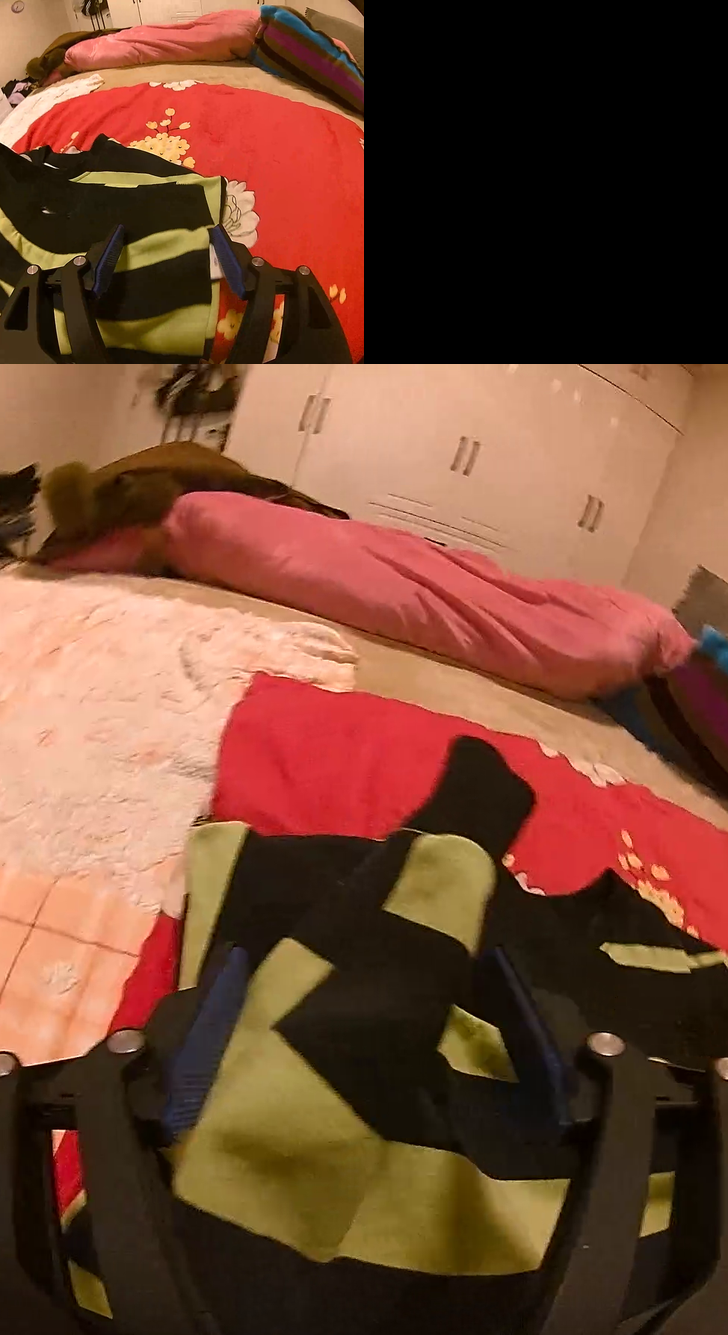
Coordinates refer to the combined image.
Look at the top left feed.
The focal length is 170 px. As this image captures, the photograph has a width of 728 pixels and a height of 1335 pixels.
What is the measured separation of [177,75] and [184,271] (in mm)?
476

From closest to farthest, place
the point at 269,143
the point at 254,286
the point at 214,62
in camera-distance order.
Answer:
the point at 254,286, the point at 269,143, the point at 214,62

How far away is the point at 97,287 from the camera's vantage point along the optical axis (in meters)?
0.058

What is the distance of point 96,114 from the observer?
0.922 ft

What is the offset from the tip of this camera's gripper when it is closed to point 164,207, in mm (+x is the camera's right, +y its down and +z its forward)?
(-7, -17, 17)

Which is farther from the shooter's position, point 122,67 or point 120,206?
point 122,67

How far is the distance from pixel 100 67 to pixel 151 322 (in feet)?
2.695

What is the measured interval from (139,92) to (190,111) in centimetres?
13.6

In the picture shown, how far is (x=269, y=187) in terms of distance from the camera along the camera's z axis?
17.8 centimetres

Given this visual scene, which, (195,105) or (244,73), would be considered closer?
(195,105)

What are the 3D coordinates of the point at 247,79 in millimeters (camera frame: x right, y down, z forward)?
(188, -283, 394)

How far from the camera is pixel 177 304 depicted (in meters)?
0.098

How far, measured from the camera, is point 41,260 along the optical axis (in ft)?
0.396

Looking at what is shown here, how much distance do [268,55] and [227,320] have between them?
26.08 inches

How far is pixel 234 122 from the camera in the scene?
243mm

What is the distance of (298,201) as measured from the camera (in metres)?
0.164

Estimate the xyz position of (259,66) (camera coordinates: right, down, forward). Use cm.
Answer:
(29.7, -42.8, 48.5)

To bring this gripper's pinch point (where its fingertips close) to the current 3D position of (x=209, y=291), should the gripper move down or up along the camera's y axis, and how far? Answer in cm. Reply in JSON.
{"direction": "down", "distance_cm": 3.9}

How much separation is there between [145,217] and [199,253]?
0.054 m

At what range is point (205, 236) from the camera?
12.1 cm

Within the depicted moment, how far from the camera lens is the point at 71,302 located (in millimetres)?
43

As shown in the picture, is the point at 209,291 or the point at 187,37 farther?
the point at 187,37

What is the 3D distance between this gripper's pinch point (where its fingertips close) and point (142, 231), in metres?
0.022

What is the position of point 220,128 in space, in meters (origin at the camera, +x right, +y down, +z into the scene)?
(0.056, -0.077, 0.236)

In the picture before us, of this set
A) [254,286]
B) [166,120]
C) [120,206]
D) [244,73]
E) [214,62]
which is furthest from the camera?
[214,62]

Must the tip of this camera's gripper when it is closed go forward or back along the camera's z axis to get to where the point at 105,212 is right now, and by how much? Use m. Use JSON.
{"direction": "forward", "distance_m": 0.022}

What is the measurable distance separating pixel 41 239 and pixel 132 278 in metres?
0.119
